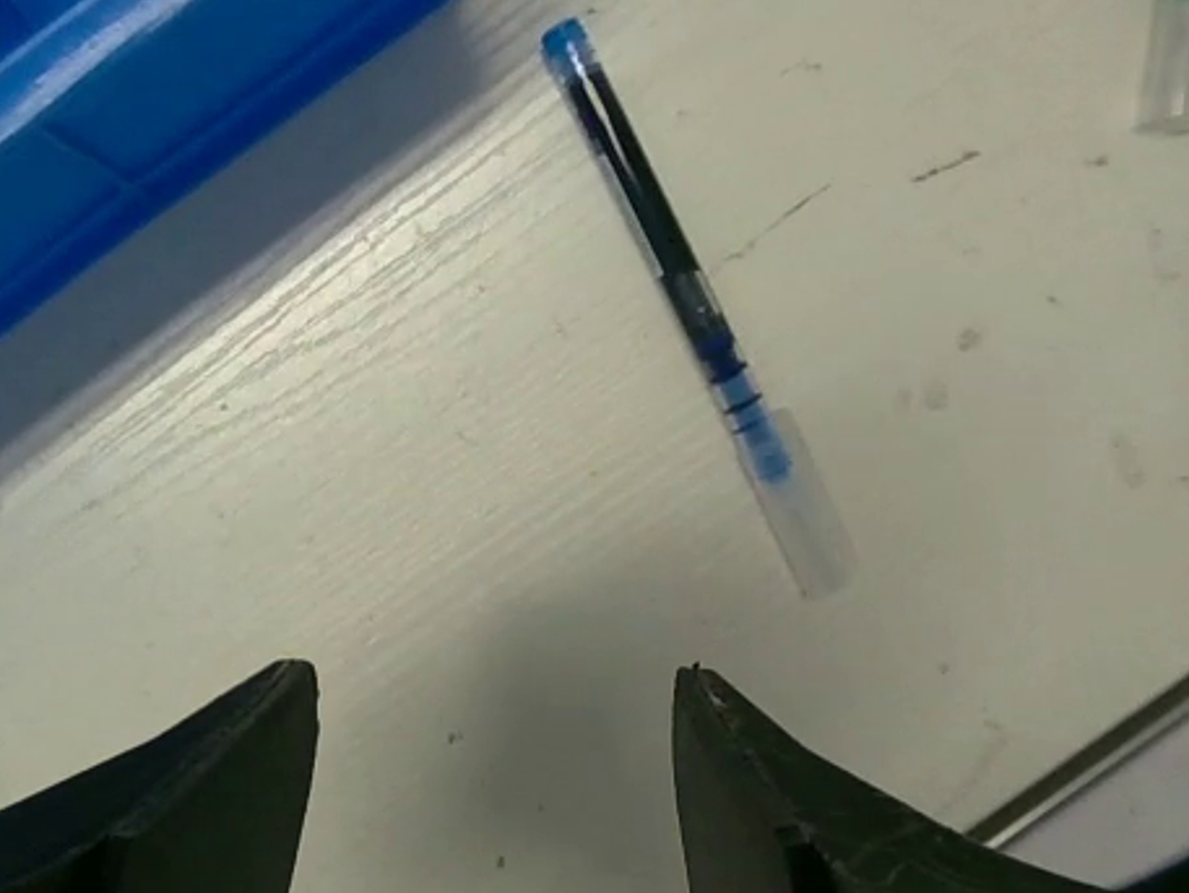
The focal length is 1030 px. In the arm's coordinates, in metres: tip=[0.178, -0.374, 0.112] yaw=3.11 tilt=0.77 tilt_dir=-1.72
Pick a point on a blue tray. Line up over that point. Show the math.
Blue tray: pixel (105, 68)
Going straight down, the gripper lands at: (461, 592)
Gap right in the picture ≈ -0.055 m
Gap up in the picture ≈ 0.088 m
Picture right, in the arm's axes = (cos(yaw), sin(yaw)) = (cos(3.11), sin(3.11)) = (-1.000, 0.032)
Picture up, in the arm's axes = (-sin(yaw), cos(yaw)) = (-0.032, -1.000)
Move = gap right * picture right + gap up * picture up = -0.055 * (-1.000, 0.032) + 0.088 * (-0.032, -1.000) = (0.052, -0.090) m
Target = tip + move = (0.178, -0.374) + (0.052, -0.090) = (0.230, -0.464) m
Distance to move = sqrt(0.052^2 + (-0.090)^2) = 0.104 m
Lined up before the move (within 0.02 m)? 0.104 >= 0.02, so no
